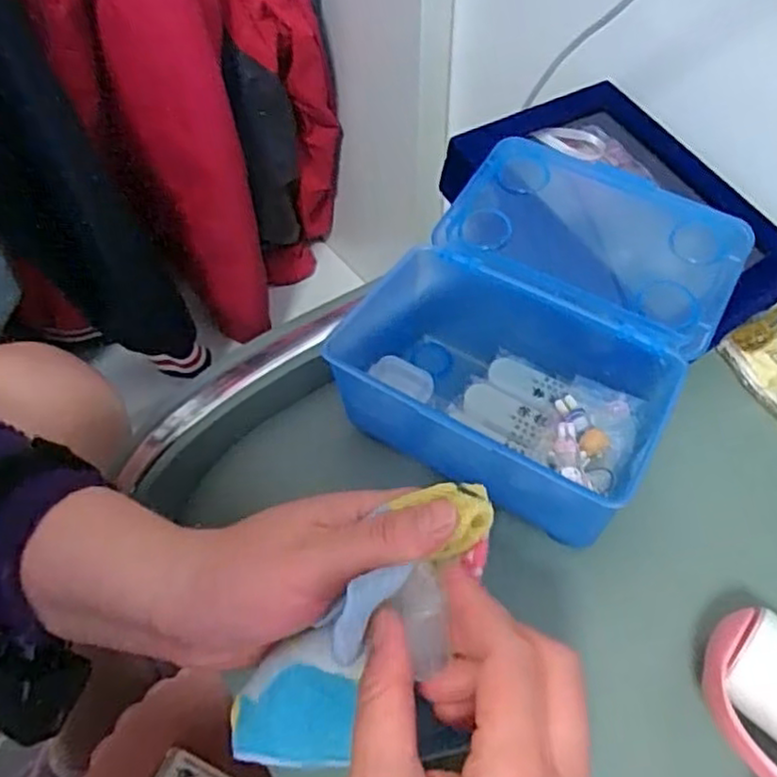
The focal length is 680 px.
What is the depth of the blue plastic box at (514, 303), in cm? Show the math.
Endpoints: (616, 170), (446, 479)
Physical size ≈ 20.5 cm
Apparent size = √((616 - 446)² + (479 - 170)²) = 353 px
Depth = focal length × physical size / apparent size = 680 × 20.5 / 353 = 39.5 cm
